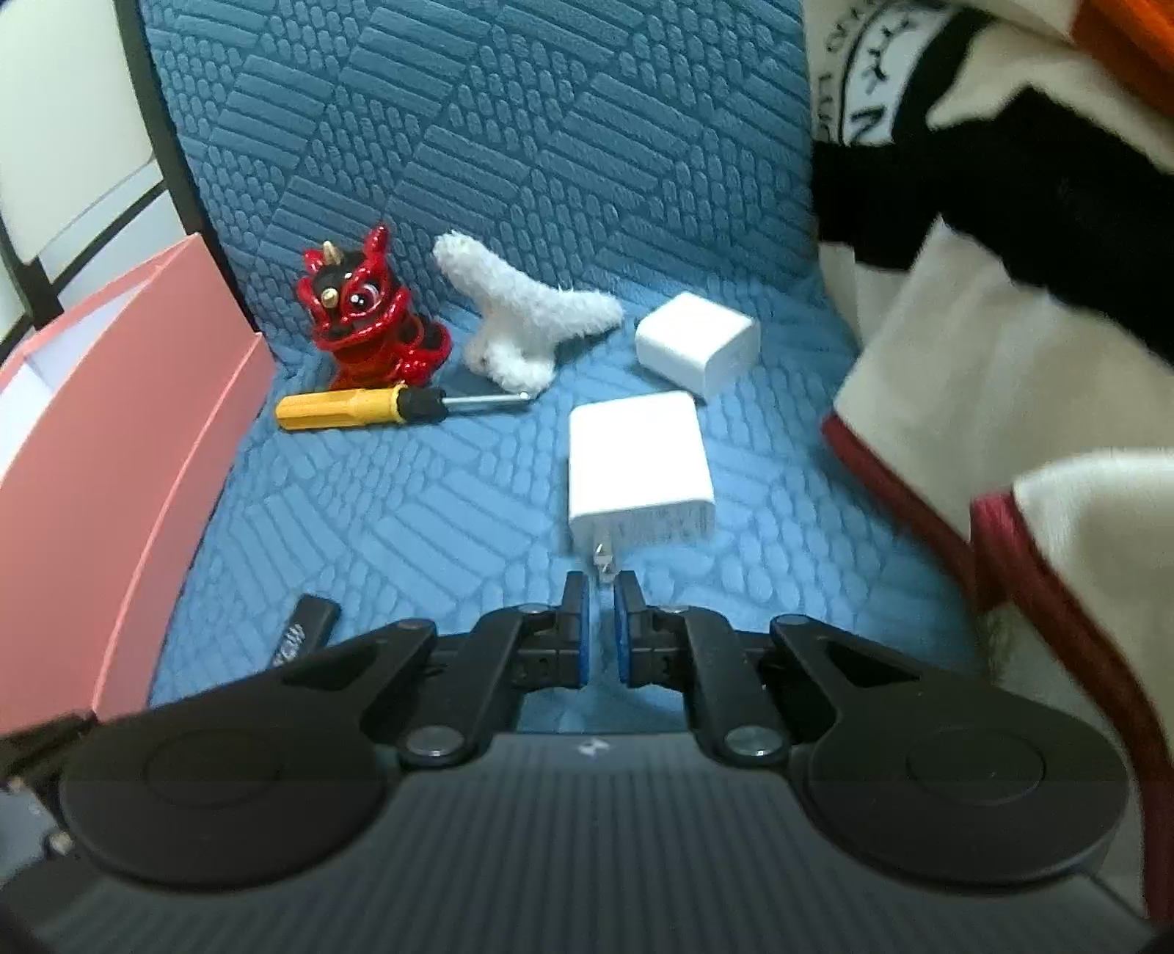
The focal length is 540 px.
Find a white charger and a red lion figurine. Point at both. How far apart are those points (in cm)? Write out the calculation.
White charger: pixel (695, 343), depth ≈ 23.2 cm
Red lion figurine: pixel (365, 319), depth ≈ 24.7 cm
Difference across the image ≈ 15.8 cm
Depth difference = 24.7 - 23.2 = 1.5 cm
Distance = √(difference across the image² + depth difference²) = √(15.8² + 1.5²) = 15.9 cm
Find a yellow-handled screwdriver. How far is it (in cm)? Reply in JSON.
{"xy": [365, 405], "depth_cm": 26.2}
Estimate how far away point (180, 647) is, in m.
0.19
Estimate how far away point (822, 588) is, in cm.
17.1
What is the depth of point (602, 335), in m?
0.29
